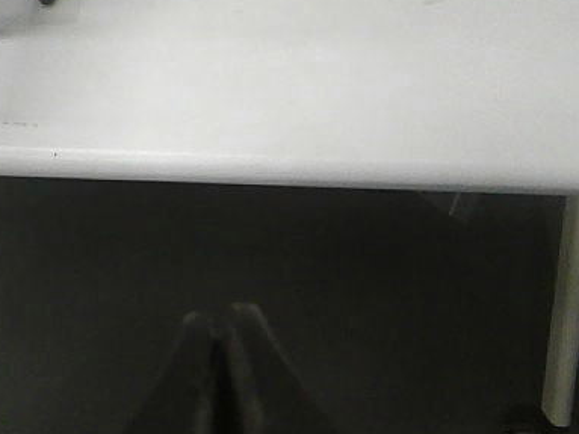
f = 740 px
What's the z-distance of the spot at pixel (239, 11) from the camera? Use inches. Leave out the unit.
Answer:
18.3
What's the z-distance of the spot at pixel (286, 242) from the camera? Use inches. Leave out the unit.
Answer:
47.1
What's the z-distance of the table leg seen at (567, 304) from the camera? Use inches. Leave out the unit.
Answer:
37.9
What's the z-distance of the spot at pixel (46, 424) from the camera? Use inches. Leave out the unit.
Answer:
42.1
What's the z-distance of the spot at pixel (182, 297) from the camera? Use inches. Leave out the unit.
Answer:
45.3
